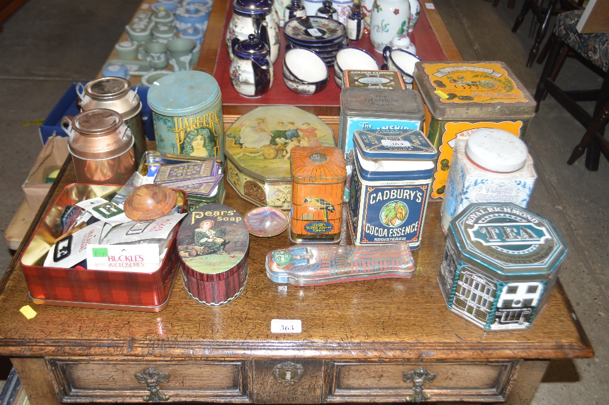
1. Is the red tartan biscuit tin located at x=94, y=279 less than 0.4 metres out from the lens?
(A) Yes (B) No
B
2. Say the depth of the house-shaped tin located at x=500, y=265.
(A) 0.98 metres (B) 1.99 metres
A
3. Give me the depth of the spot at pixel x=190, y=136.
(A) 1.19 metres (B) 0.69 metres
A
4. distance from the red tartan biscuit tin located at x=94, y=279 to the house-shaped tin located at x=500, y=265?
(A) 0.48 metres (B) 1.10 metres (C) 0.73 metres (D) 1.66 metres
A
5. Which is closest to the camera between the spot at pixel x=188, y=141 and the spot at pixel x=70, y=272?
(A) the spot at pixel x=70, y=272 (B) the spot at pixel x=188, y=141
A
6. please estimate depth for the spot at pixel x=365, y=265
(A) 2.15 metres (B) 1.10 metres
B
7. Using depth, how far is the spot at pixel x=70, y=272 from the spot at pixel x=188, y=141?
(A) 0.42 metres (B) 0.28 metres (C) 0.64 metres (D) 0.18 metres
B
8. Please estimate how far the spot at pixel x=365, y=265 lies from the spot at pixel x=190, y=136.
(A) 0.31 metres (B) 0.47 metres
A
